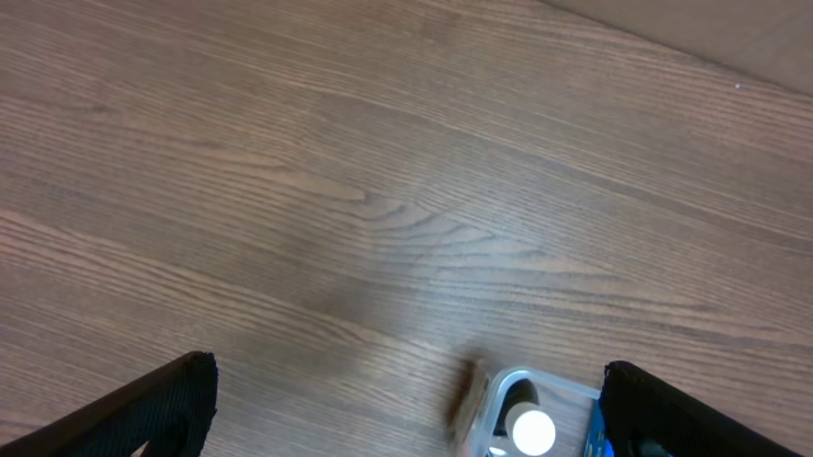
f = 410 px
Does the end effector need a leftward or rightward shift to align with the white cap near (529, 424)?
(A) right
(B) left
(A) right
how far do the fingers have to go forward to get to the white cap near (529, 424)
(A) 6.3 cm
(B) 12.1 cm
(B) 12.1 cm
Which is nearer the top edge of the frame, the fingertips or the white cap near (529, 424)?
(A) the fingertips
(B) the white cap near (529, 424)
(A) the fingertips
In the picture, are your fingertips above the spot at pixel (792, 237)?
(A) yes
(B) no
(B) no
